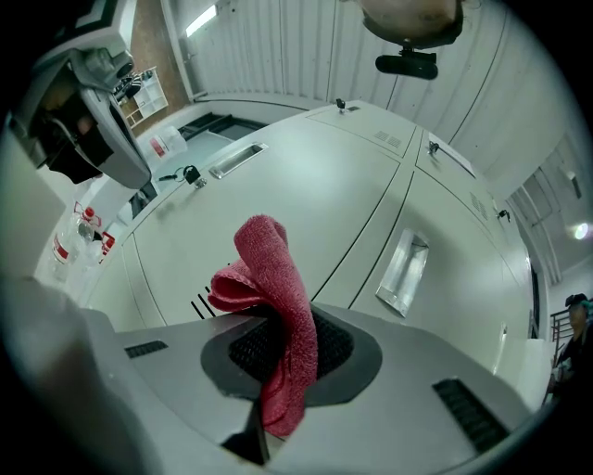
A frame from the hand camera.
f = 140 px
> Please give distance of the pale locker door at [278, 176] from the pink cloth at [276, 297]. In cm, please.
16.4
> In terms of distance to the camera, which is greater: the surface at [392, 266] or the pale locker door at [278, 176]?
pale locker door at [278, 176]
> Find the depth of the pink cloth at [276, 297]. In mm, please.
76
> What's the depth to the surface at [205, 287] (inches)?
4.8
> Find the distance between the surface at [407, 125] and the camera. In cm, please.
34.6
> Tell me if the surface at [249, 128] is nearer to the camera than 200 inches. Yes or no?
Yes
